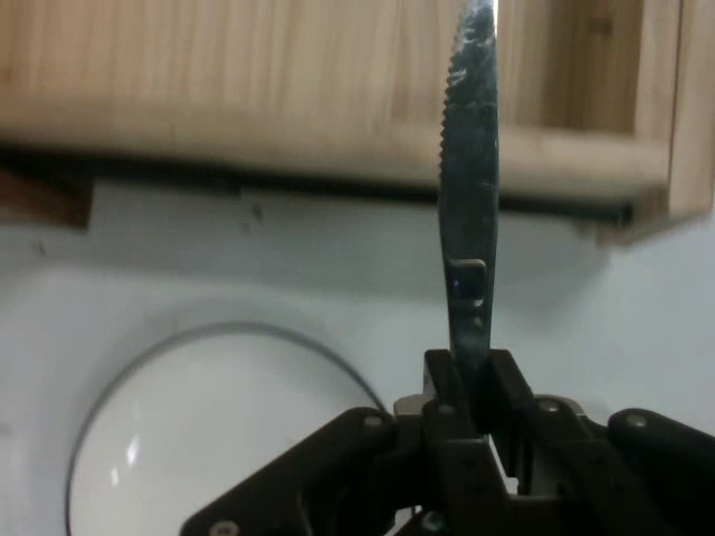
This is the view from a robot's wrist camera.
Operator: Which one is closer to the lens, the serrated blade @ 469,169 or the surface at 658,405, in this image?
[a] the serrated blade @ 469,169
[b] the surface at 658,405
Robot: [a]
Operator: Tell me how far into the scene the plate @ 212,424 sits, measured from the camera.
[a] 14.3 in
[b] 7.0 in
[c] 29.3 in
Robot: [a]
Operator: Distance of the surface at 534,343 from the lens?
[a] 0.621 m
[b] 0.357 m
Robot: [b]
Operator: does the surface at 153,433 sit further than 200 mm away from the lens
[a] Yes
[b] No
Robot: [a]
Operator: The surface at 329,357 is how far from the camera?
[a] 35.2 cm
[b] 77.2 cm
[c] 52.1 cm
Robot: [a]
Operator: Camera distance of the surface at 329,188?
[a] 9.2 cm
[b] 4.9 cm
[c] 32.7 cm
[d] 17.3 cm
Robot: [c]
